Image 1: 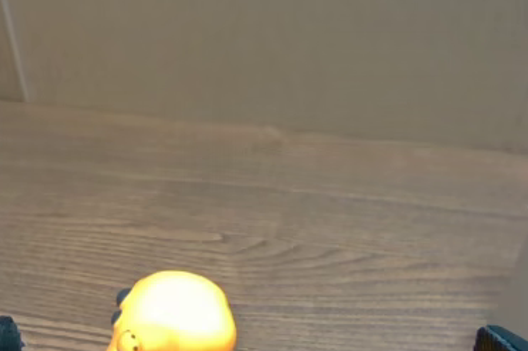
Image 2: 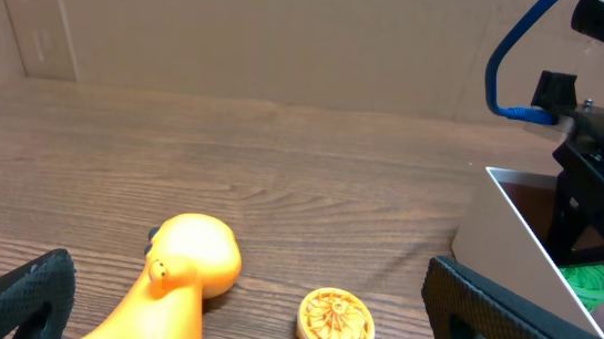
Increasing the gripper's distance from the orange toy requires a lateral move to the right.
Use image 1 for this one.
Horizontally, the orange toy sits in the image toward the left.
